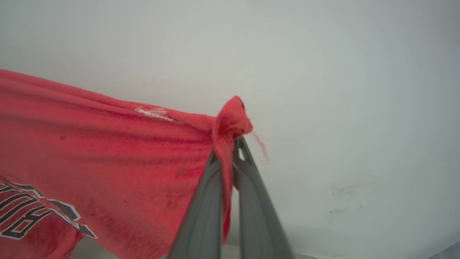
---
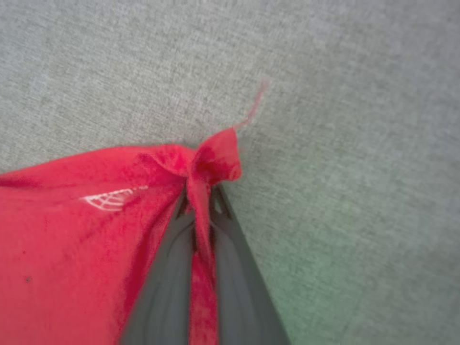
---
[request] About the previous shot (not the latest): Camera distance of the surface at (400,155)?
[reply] 37.2 cm
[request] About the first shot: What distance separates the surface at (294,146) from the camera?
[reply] 36.1 cm
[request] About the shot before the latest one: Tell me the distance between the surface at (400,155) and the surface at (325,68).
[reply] 28.9 cm
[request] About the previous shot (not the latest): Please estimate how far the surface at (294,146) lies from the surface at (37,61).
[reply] 48.7 cm
